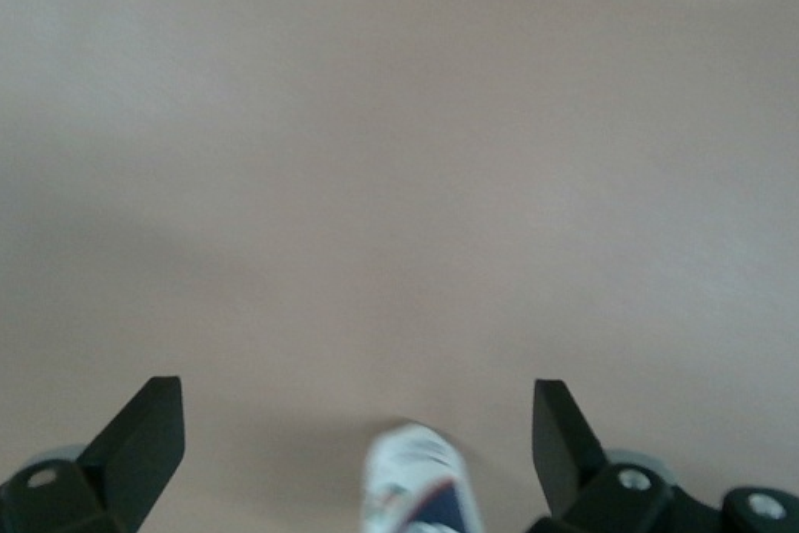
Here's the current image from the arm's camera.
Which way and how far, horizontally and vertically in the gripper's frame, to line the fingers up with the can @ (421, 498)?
2.7cm right, then 15.3cm down
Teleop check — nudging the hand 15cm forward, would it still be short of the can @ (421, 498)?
yes
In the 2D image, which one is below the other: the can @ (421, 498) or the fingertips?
the can @ (421, 498)
